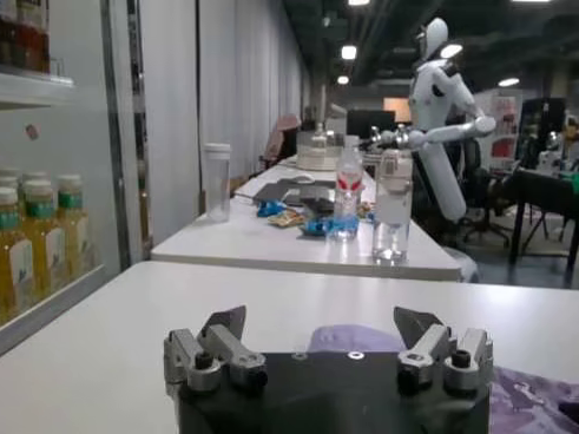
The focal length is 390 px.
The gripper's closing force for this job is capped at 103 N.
> Compare the depth of the point at <238, 84> and the point at <81, 329>. Which is farther?
point at <238, 84>
> The point at <348, 340> — depth, in inches? Round it. Digits only.
17
> Using depth, how far is the point at <531, 343> from the point at <348, 340>, in inches? Round it. Digits only.
9
> The point at <531, 343> — depth, in inches? Round it. Digits only.
18
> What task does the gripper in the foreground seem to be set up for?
Handling the fabric on the table
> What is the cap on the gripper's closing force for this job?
103 N
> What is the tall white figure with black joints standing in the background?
A humanoid robot
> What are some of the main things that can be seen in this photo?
Gripper, tables, bottles, humanoid robot, purple fabric
